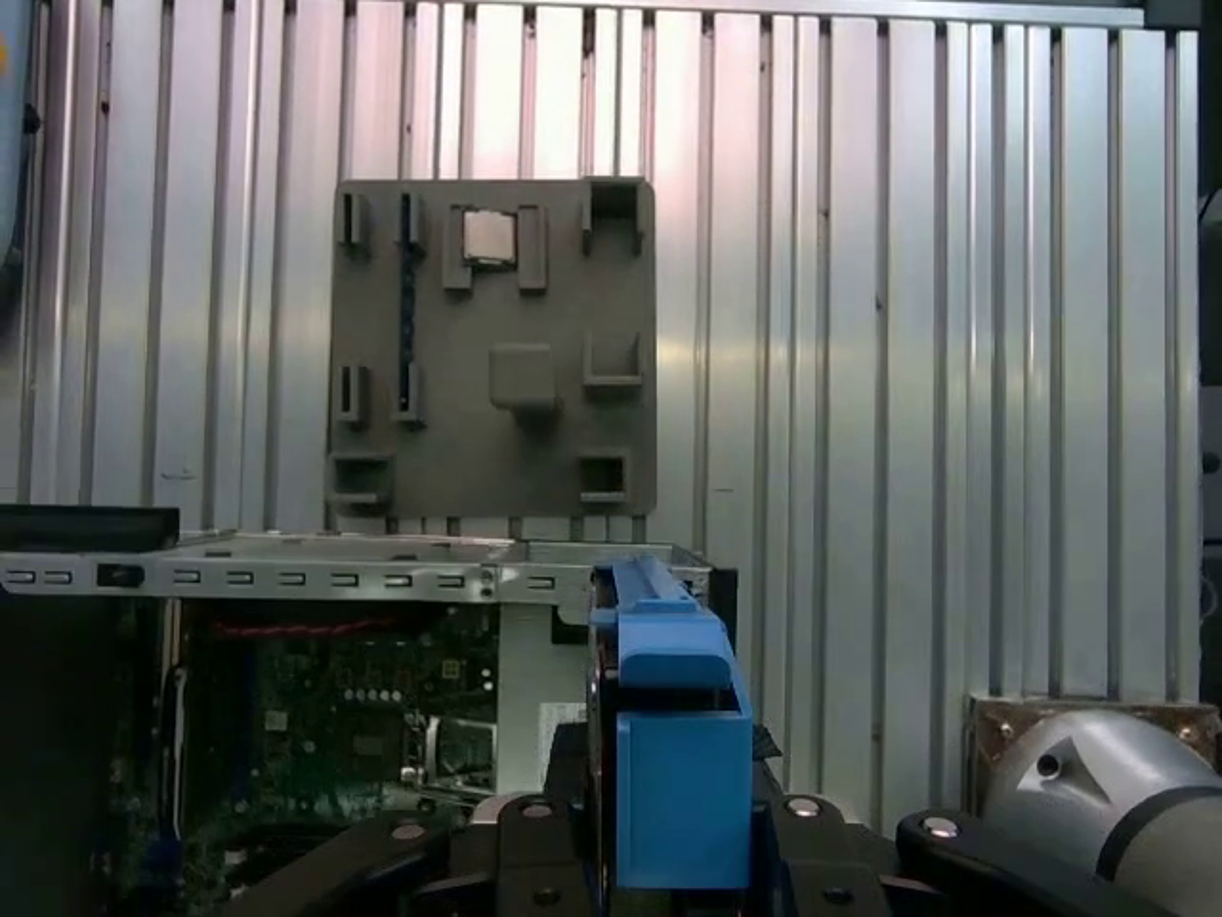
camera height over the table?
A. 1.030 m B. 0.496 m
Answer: B
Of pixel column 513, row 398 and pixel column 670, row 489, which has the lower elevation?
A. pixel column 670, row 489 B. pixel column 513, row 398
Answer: A
